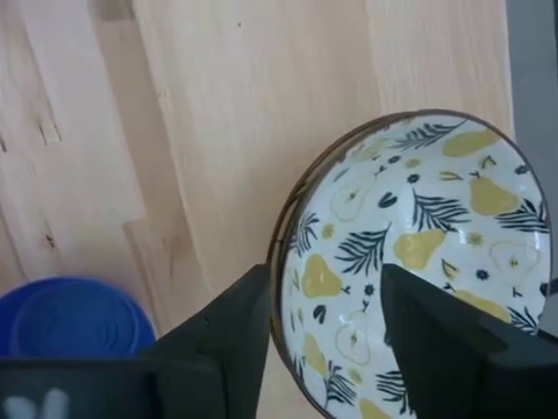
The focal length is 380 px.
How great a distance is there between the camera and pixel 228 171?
0.575 ft

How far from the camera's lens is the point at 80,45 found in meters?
0.274

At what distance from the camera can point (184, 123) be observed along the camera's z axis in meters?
0.167

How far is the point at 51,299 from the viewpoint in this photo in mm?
286

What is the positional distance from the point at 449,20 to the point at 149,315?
29.2 centimetres

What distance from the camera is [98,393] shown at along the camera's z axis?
0.122 feet

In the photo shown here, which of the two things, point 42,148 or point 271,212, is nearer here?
point 271,212

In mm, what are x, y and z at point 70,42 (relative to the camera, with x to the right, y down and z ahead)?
(-149, -119, 272)

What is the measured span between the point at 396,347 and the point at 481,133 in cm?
9.0

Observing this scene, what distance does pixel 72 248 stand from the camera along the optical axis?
0.285m

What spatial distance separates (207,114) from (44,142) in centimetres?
17.1

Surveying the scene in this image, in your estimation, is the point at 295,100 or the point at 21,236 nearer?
the point at 295,100

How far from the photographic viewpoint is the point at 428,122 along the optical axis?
13.4cm

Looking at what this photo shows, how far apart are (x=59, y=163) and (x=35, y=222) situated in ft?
0.152

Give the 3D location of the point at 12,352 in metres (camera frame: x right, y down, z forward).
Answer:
(-0.197, 0.105, 0.282)

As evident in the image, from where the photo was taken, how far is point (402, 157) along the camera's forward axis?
0.145m

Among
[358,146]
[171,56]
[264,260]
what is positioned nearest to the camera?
[358,146]
